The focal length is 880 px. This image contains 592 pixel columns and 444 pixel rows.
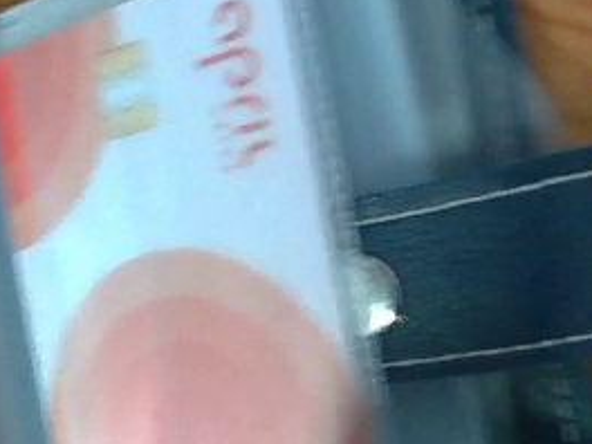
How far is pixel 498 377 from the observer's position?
10.2cm

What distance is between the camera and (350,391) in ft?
0.333

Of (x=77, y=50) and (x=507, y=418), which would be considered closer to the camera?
(x=507, y=418)

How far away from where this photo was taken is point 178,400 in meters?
0.116

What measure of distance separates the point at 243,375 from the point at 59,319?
32 mm

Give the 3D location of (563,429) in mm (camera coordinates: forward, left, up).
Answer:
(100, -32, -25)

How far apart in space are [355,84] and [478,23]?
17 millimetres

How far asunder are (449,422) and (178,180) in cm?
4.5

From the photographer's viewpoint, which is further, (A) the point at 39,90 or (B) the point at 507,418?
(A) the point at 39,90

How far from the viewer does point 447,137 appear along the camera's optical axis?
0.106 meters

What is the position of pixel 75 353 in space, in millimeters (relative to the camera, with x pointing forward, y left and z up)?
(127, 30, -18)

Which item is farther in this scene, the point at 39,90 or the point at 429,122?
the point at 39,90

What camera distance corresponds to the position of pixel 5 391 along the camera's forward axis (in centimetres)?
13.4

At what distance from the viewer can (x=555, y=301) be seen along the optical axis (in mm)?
97

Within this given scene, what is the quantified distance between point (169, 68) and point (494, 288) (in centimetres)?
4.8

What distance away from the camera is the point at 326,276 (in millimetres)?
101

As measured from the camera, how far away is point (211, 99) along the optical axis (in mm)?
109

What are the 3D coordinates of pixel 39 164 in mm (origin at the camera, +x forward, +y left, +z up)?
(128, 35, 8)

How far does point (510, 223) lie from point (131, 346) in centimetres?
5.3

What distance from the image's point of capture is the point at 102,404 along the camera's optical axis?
125mm

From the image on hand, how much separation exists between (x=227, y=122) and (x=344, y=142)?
1.4 cm
